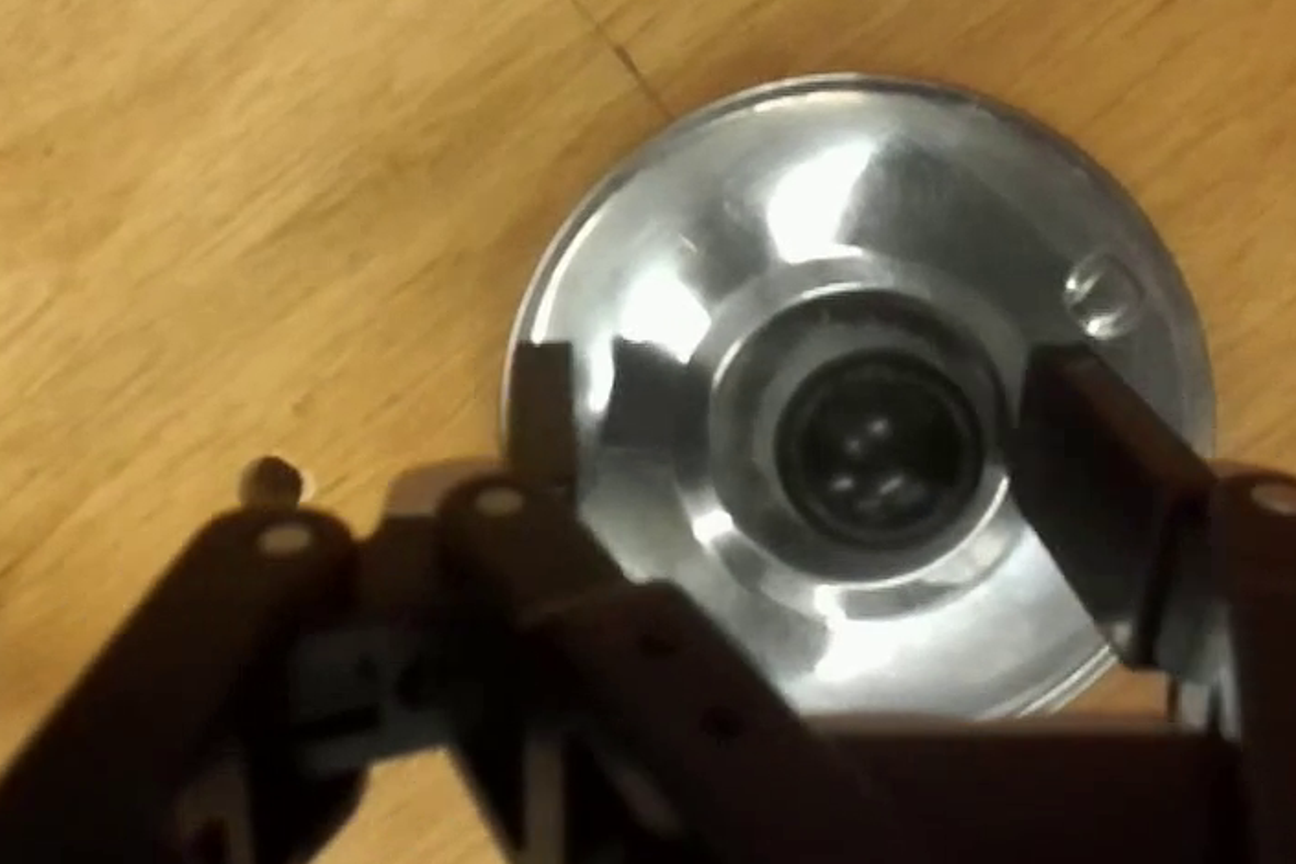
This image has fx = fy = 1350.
Grasp planning: width of the black knob located at <883, 447> in centimetres? Return JSON. Answer: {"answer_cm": 2.4}
Locate the lid with one point. Return JSON. Answer: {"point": [841, 184]}
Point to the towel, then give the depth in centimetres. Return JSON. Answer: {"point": null, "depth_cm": null}
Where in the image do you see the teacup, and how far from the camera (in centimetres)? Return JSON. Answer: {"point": null, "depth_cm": null}
